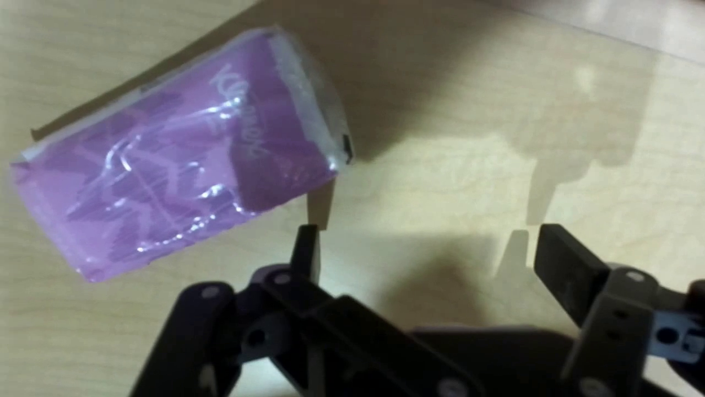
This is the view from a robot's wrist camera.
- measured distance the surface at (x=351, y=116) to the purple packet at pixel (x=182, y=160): 0.06 meters
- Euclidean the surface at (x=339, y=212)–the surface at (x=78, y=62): 0.11 meters
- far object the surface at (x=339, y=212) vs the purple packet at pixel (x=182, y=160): the surface at (x=339, y=212)
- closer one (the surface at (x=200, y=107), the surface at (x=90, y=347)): the surface at (x=200, y=107)
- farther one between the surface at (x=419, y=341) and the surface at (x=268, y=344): the surface at (x=268, y=344)
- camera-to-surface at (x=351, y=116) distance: 0.16 meters
